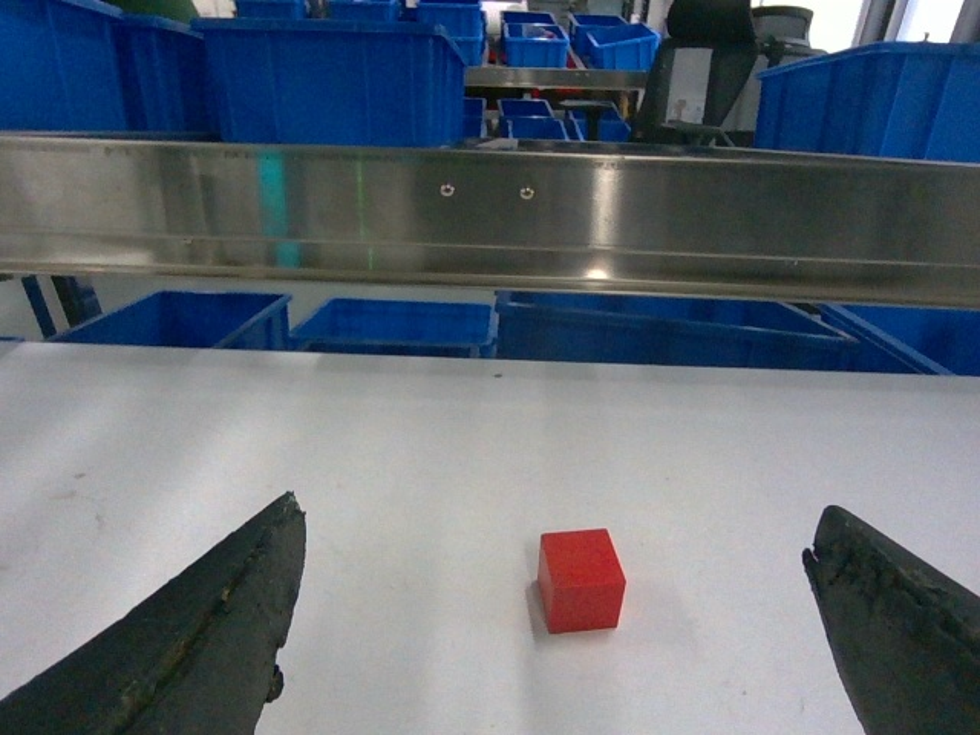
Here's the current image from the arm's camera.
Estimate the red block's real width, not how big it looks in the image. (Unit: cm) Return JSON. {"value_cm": 4.2}
